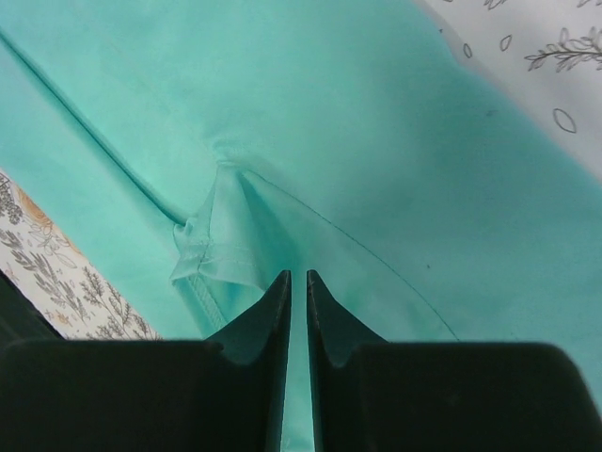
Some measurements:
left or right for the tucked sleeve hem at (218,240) left
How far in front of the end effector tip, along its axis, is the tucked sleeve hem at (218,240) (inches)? 1.0
